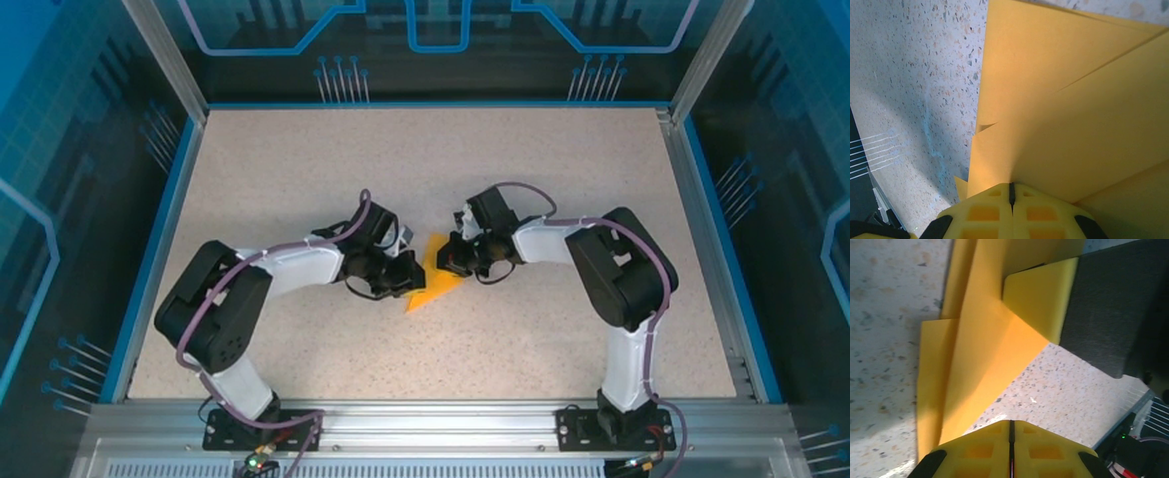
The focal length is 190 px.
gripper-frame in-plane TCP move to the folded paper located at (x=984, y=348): Left 2 cm, up 3 cm.
